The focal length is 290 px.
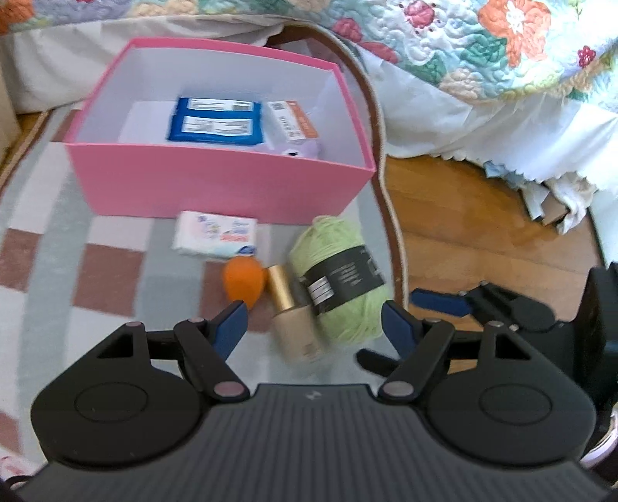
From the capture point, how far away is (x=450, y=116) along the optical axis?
0.384m

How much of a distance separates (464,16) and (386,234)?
0.320 m

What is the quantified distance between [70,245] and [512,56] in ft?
1.955

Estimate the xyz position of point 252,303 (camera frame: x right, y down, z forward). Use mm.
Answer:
(-54, 61, 259)

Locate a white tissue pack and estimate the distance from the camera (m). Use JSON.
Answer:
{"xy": [214, 236], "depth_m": 0.270}

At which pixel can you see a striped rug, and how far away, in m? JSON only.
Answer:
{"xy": [116, 278], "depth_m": 0.230}

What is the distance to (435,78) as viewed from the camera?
1.111 ft

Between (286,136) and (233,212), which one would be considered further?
(286,136)

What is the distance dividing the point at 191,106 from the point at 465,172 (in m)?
0.552

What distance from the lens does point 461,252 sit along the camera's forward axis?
436mm

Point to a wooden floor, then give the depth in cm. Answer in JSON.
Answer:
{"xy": [483, 216], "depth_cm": 51.4}

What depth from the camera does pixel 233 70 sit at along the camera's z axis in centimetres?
32.9

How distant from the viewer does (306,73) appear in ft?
1.157

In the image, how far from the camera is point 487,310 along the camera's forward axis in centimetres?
18.5

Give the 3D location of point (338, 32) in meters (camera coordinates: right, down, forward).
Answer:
(0.039, -0.289, 0.331)

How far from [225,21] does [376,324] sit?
44.7cm

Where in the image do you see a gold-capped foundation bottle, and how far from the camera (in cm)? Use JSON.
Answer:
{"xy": [296, 324], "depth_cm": 24.7}

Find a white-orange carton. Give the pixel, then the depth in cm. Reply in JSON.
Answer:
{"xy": [292, 122], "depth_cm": 36.4}

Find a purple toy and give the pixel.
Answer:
(305, 151)

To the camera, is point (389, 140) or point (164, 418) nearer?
point (164, 418)

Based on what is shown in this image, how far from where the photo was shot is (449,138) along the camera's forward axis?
421 mm

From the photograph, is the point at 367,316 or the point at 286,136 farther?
the point at 286,136

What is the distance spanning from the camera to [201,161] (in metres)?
0.212
